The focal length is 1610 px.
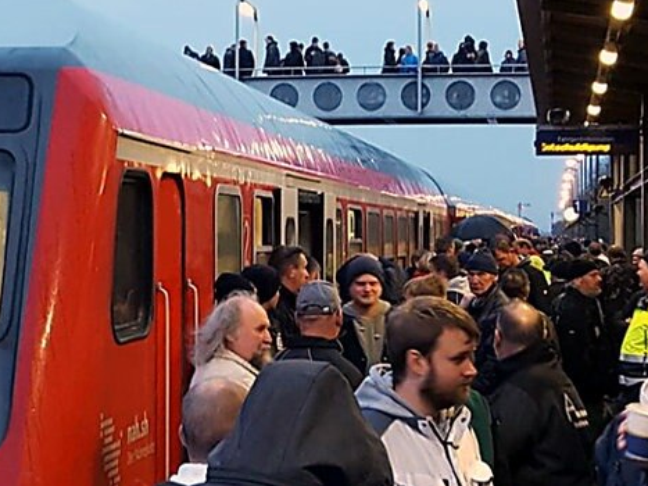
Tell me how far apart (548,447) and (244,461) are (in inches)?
105

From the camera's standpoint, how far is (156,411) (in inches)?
257

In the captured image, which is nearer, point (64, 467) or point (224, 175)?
point (64, 467)

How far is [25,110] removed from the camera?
5436 millimetres

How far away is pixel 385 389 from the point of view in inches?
176

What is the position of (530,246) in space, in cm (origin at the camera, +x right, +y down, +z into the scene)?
(224, 4, 1770)

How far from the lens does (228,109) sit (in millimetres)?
9104

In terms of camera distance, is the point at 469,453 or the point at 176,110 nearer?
the point at 469,453

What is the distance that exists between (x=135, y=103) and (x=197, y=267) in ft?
3.92

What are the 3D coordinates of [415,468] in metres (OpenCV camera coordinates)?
(0.24, 0.60, 4.32)

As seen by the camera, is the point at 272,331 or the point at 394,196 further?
the point at 394,196

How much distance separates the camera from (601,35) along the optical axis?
1729cm

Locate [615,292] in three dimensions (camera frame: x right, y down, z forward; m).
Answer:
(2.32, 0.39, 13.05)

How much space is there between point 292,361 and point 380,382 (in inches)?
52.8

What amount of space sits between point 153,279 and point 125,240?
42 cm

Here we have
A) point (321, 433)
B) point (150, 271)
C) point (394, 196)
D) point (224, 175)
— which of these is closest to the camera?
point (321, 433)

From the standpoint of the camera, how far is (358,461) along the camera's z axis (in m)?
3.06

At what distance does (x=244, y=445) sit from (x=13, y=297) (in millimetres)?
2364

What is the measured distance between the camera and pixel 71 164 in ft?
17.8

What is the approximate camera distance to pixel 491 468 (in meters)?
5.28

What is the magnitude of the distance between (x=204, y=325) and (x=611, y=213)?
32.1 meters

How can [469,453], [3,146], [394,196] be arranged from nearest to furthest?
1. [469,453]
2. [3,146]
3. [394,196]

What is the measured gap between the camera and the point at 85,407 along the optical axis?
5400mm
